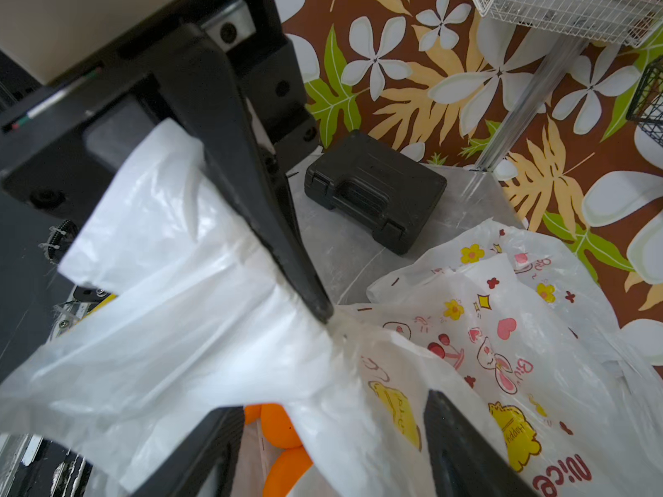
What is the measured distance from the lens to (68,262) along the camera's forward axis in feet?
0.24

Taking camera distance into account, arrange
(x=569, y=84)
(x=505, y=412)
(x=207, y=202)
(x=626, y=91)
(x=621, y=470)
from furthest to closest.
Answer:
(x=569, y=84) > (x=626, y=91) > (x=505, y=412) > (x=621, y=470) > (x=207, y=202)

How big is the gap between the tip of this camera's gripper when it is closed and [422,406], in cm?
4.1

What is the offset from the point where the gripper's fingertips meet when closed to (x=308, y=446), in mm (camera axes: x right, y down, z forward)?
(-8, 3, -14)

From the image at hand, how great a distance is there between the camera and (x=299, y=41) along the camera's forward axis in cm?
51.2

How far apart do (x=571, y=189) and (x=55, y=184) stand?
0.73 m

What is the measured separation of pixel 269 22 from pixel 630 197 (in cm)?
61.8

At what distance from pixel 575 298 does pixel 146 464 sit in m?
0.60

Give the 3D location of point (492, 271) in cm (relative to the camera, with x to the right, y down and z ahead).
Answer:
(24.6, 3.2, 42.7)

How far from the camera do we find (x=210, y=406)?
0.09 metres

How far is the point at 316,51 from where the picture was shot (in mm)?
528

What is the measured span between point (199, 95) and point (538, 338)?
1.404ft

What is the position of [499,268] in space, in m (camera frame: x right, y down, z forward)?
(0.256, 0.029, 0.426)

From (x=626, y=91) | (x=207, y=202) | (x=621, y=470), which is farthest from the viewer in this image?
(x=626, y=91)

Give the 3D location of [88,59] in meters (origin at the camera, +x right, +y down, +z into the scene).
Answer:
(-0.074, -0.054, 0.085)

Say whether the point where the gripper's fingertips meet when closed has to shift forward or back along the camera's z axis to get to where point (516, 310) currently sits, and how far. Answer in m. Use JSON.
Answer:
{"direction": "forward", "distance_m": 0.283}

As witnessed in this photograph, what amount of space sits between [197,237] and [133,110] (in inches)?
1.50

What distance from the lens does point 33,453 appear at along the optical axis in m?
0.29

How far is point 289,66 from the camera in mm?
113

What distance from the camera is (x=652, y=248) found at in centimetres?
42.4

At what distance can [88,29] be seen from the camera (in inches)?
3.17

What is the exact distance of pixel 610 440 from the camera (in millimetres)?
285

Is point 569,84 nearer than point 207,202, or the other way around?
point 207,202

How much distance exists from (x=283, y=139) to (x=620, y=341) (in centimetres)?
58.2

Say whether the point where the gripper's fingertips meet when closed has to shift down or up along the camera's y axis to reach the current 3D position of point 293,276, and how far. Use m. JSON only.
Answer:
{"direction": "up", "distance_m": 0.043}

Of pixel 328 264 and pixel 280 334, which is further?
pixel 328 264

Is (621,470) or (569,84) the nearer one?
(621,470)
